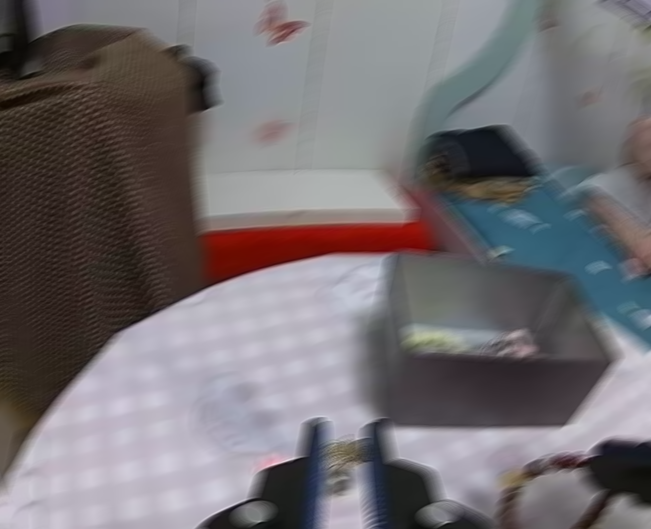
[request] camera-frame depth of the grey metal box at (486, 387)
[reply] 21.9 cm.
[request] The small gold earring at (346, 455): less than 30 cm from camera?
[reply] yep
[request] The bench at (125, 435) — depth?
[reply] 21.8 cm from the camera.
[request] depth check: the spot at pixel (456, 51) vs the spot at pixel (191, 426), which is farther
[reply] The spot at pixel (456, 51) is further.
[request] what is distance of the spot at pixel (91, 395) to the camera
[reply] Maybe 23.7 cm.
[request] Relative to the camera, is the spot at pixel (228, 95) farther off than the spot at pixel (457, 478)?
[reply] yep
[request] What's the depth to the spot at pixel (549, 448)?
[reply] 23.0 cm, roughly.
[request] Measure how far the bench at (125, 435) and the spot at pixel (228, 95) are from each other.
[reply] Estimated: 118.1 cm.
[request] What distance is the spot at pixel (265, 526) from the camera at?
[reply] Depth: 6.8 cm.
